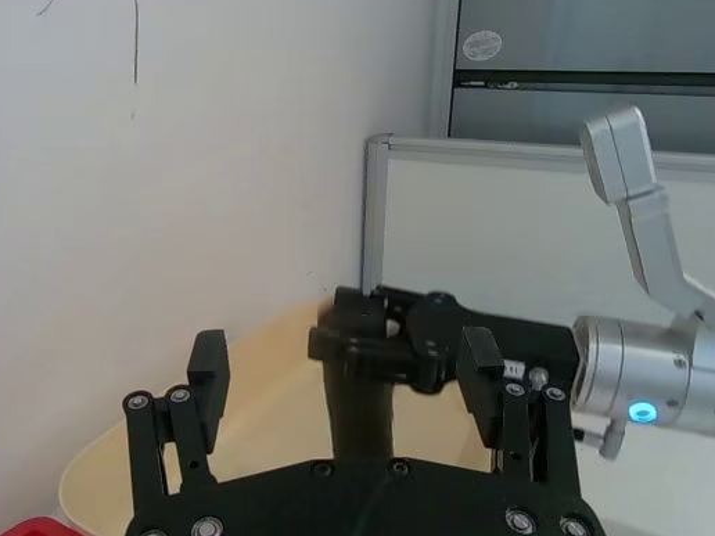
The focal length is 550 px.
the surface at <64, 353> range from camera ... 0.39 m
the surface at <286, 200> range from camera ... 0.62 m
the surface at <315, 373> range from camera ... 0.65 m
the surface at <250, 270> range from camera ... 0.59 m
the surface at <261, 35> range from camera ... 0.51 m
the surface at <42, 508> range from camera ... 0.39 m
